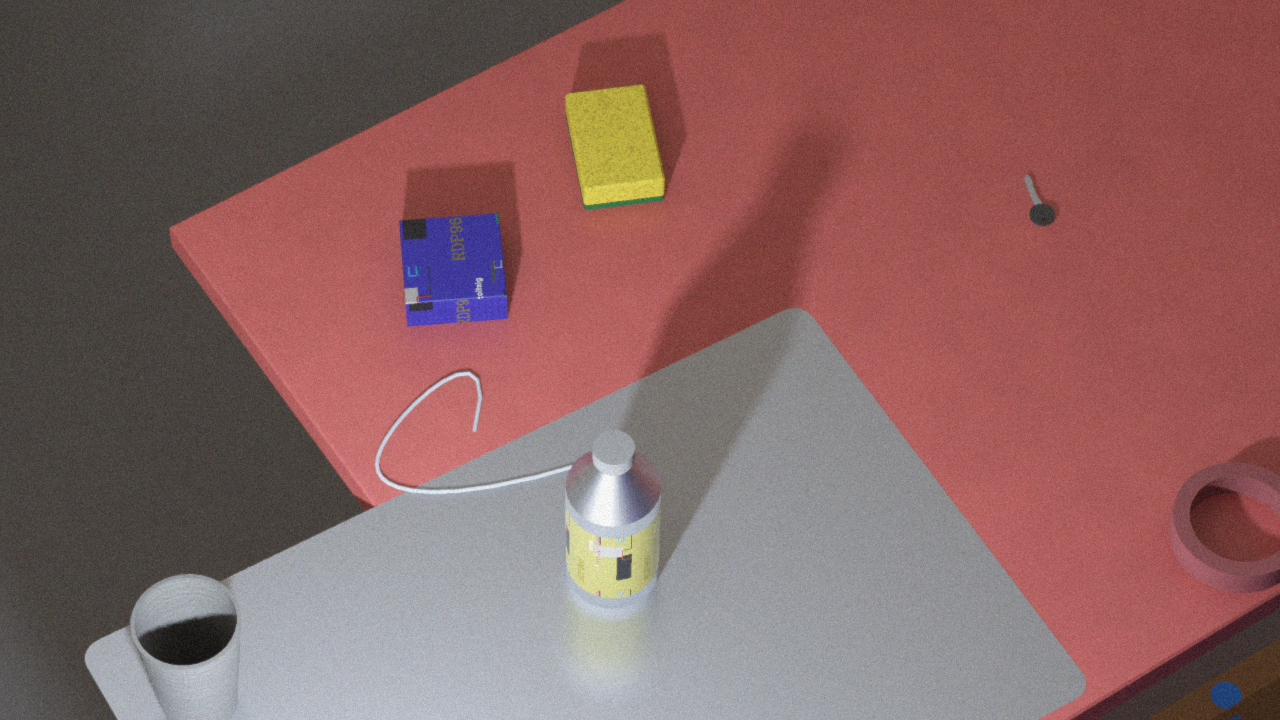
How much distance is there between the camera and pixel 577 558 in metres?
2.644

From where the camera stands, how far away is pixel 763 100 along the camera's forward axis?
2959 mm

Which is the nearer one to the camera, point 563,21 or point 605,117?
point 605,117

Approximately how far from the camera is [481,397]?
109.60 inches

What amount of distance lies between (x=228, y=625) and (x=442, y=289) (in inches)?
14.23

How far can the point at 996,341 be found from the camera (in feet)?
9.264

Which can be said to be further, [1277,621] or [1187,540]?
[1277,621]

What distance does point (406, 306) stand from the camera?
2802 mm

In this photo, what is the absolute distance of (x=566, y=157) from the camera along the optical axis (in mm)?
2922

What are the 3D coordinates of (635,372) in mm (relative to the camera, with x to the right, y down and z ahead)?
(-3, 10, 2803)

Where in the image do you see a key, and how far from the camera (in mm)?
[1038, 207], 2896 mm

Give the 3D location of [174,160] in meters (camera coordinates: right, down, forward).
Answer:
(-0.520, -0.223, 4.048)

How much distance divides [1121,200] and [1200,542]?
1.115 feet

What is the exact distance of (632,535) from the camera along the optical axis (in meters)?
2.603

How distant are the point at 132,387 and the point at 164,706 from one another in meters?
1.314

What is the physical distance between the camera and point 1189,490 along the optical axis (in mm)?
2718

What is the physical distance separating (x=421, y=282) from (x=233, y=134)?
130.7cm

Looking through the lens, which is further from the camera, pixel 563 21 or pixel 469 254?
pixel 563 21
